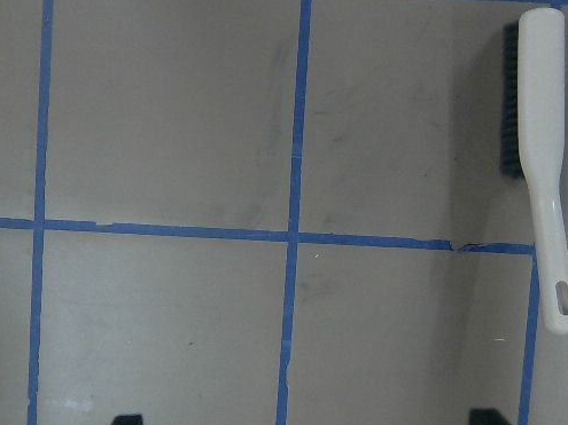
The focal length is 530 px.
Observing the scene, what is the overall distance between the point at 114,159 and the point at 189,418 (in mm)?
264

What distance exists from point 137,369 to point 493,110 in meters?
0.427

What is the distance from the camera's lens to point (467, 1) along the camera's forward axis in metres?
0.513

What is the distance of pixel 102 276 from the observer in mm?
508

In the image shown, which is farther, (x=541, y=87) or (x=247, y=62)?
(x=247, y=62)

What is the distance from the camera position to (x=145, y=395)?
51.3 cm

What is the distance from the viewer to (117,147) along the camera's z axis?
0.505 metres

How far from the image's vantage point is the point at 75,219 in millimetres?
505

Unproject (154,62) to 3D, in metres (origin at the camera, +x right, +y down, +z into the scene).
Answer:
(-0.123, -0.142, 0.504)

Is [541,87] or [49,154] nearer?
[541,87]

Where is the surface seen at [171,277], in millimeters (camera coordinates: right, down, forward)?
(-109, 64, 511)

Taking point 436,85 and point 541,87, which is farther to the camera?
point 436,85

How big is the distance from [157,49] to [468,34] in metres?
0.295

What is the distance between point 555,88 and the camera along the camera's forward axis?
46.5 cm

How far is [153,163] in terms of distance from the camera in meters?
0.506

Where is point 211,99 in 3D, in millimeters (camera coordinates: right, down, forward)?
(-69, -108, 507)

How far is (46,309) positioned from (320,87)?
0.341 meters

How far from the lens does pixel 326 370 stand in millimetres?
518

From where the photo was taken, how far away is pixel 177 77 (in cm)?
50.5

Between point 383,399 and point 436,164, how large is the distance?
0.236 m

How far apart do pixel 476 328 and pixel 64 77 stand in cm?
46.5
